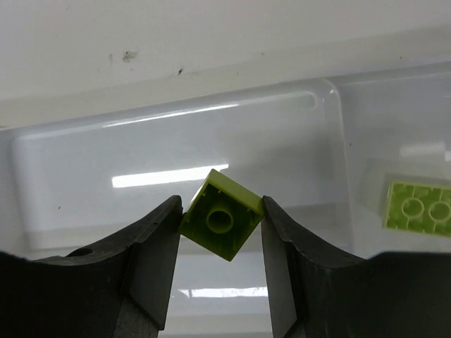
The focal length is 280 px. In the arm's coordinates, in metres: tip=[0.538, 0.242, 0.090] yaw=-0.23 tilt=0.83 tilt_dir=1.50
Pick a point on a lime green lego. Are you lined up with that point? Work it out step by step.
Lime green lego: pixel (224, 213)
Spot straight below the gripper: (220, 202)
Gap right in the image: about 0.003 m
Gap up in the image: about -0.004 m
Image right, in the arm's axes = (cos(yaw), sin(yaw)) = (cos(-0.23), sin(-0.23)) = (0.974, -0.228)
Image up, in the arm's axes = (-sin(yaw), cos(yaw)) = (0.228, 0.974)
Move = gap right * image right + gap up * image up = 0.003 * (0.974, -0.228) + (-0.004) * (0.228, 0.974) = (0.002, -0.005) m
Target = tip + move = (0.538, 0.242) + (0.002, -0.005) = (0.540, 0.237) m
Distance to move = sqrt(0.002^2 + (-0.005)^2) = 0.005 m
Lined up (within 0.02 m)? 0.005 < 0.02, so yes
